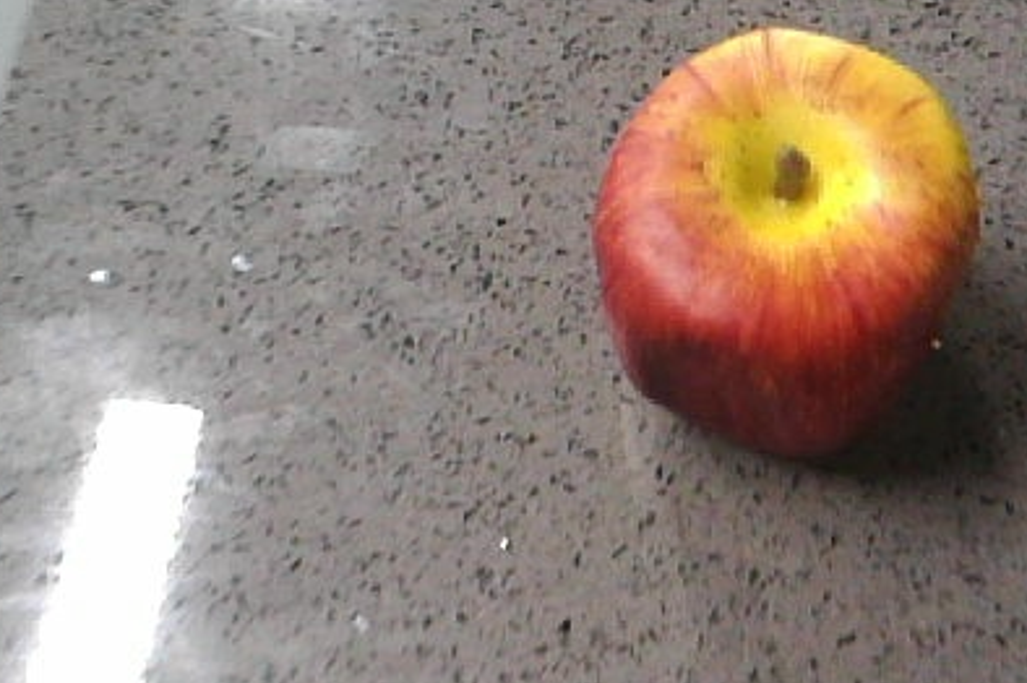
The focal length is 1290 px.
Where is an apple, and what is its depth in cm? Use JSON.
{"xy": [788, 215], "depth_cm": 21.7}
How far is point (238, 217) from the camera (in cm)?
29.0
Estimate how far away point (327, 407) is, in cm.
27.4
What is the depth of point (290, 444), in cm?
27.1
